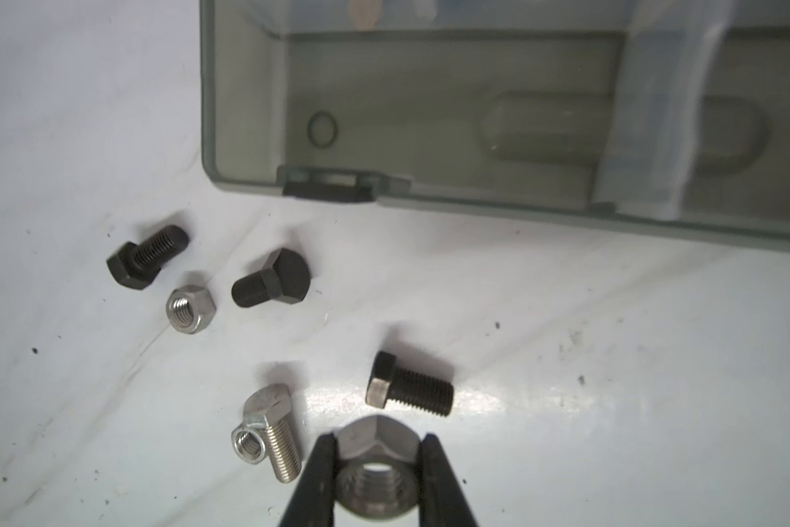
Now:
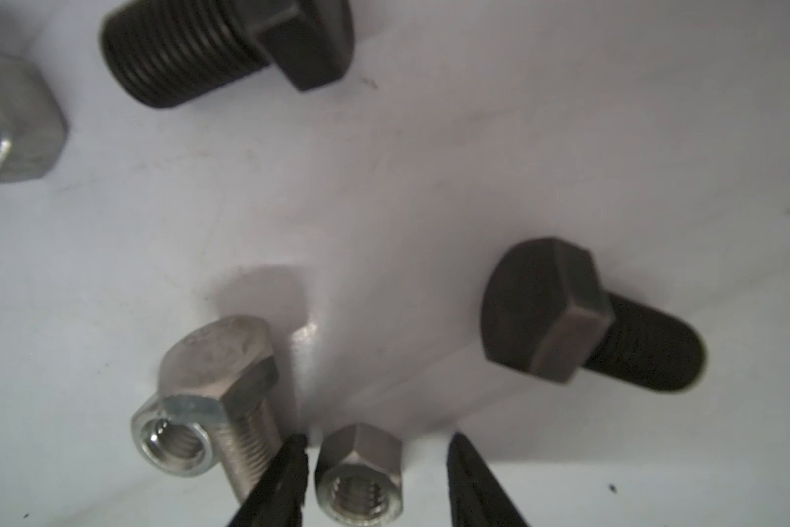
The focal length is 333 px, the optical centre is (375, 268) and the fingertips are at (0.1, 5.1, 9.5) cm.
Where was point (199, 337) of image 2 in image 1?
[259, 393]
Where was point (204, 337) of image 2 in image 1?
[261, 393]
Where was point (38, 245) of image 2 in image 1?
[201, 354]
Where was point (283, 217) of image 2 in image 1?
[292, 340]
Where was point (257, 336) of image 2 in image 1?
[281, 391]
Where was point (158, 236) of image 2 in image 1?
[245, 350]
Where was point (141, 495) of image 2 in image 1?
[233, 482]
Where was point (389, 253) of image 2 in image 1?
[333, 354]
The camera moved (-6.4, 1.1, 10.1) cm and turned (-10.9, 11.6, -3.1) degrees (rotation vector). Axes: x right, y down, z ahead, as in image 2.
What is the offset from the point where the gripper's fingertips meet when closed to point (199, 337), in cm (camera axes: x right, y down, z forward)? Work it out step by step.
In image 1: (259, 393)
Lens distortion: small
Without the rotation = (259, 393) rotated by (10.9, -11.6, 3.1) degrees = (180, 325)
Shift in x = 180 - 199 = -19 px
Pixels from centre = 180 - 375 = -195 px
Depth = (focal length · move right - pixels from centre · move ahead) / shift = (333 · (-6.4) - (-195) · 10.1) / (-19) = (-2131.2 - (-1969.5)) / (-19) = -161.7 / (-19) = 8.5 cm
Right of the camera ≈ -4.5 cm
Down from the camera ≈ 1.6 cm
From the fingertips = (right, down, depth) - fingertips = (-4.5, 1.6, 8.5) - (0.1, 5.1, 9.5) = (-4.6, -3.5, -1.0) cm
Between the fingers? no
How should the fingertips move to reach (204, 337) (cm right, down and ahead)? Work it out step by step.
In image 1: (261, 393)
Lens distortion: small
Without the rotation = (261, 393) rotated by (10.9, -11.6, 3.1) degrees = (182, 325)
Shift in x = 182 - 204 = -22 px
Pixels from centre = 182 - 375 = -193 px
Depth = (focal length · move right - pixels from centre · move ahead) / shift = (333 · (-6.4) - (-193) · 10.1) / (-22) = (-2131.2 - (-1949.3)) / (-22) = -181.9 / (-22) = 8.3 cm
Right of the camera = (x - centre x) · depth / focal length = (204 - 375) · 8.3 / 333 = -4.3 cm
Down from the camera = (y - centre y) · depth / focal length = (337 - 268) · 8.3 / 333 = 1.7 cm
From the fingertips = (right, down, depth) - fingertips = (-4.3, 1.7, 8.3) - (0.1, 5.1, 9.5) = (-4.4, -3.4, -1.2) cm
Between the fingers? no
